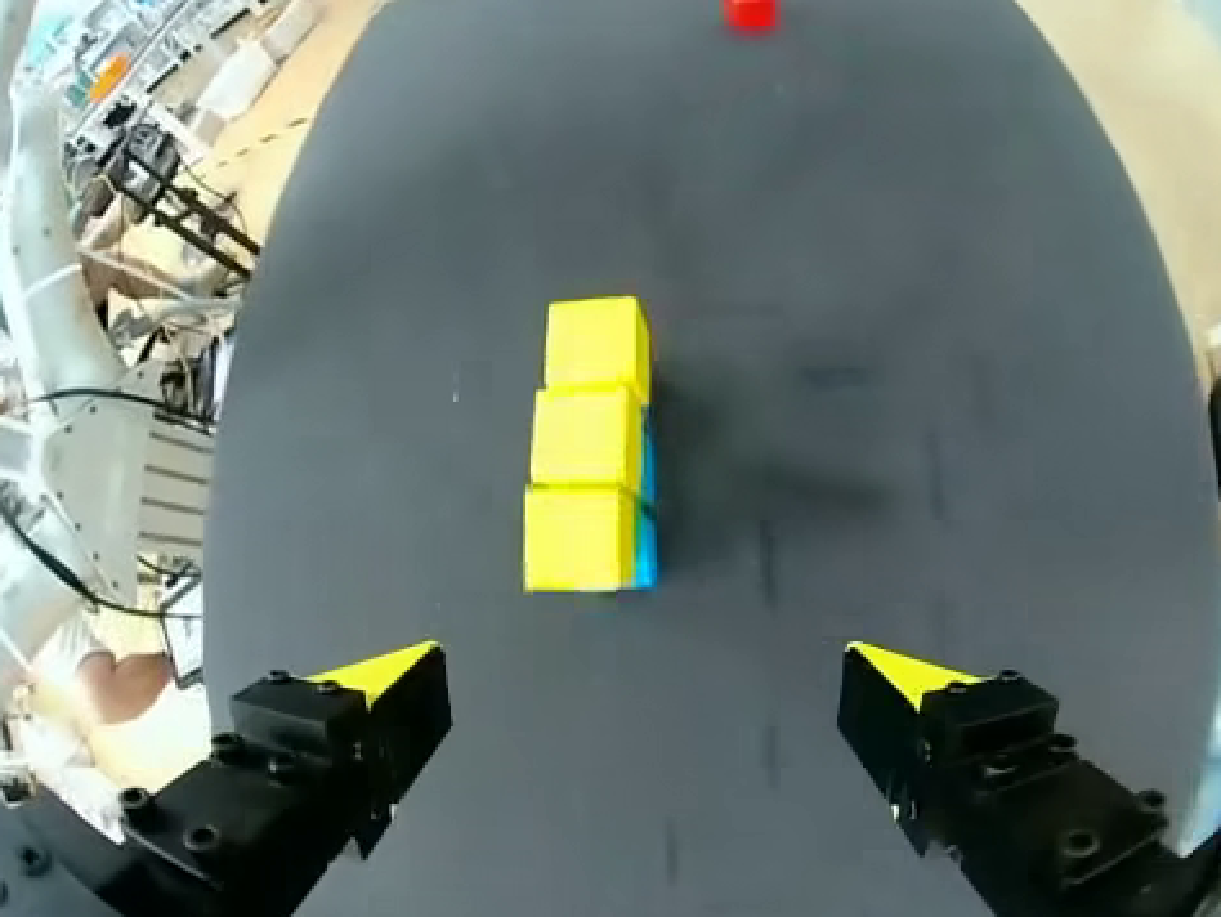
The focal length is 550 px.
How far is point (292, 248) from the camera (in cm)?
33.0
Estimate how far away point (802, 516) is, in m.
0.240
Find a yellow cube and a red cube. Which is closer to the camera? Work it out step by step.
Yellow cube: pixel (598, 343), depth ≈ 17.3 cm
Red cube: pixel (745, 1), depth ≈ 27.9 cm
Comparison: 17.3 < 27.9
Closer: yellow cube
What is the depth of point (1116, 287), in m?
0.232
